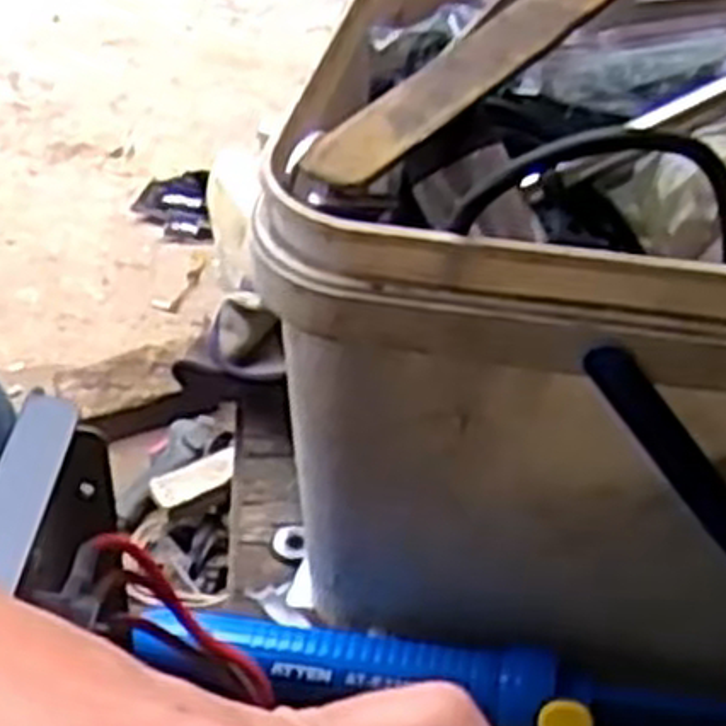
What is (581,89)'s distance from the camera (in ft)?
1.344

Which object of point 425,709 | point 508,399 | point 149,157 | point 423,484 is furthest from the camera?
point 149,157

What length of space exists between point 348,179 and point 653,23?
0.456 feet

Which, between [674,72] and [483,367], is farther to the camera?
[674,72]

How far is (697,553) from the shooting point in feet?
1.283

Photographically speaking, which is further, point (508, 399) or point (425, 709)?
point (508, 399)

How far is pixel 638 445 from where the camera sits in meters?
0.356

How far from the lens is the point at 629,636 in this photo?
0.449 meters

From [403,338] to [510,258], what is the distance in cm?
4.0

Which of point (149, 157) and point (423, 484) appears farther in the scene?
point (149, 157)

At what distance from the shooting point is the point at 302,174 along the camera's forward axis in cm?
33.8

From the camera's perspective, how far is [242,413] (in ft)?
1.832

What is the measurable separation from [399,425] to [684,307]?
0.308ft

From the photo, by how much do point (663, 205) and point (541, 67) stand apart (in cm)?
6.4

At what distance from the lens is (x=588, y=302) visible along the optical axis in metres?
0.326

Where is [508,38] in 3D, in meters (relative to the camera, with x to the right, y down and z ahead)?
(0.045, -0.100, 0.387)

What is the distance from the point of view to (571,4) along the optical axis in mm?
399

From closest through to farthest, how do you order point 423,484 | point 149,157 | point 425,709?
1. point 425,709
2. point 423,484
3. point 149,157

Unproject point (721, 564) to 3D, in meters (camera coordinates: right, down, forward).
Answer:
(0.110, 0.062, 0.392)

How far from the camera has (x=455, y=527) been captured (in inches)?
16.03

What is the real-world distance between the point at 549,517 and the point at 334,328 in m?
0.098

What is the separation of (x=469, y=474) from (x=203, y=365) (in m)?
0.204

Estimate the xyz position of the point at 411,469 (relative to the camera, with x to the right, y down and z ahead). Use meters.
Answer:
(0.015, 0.033, 0.391)
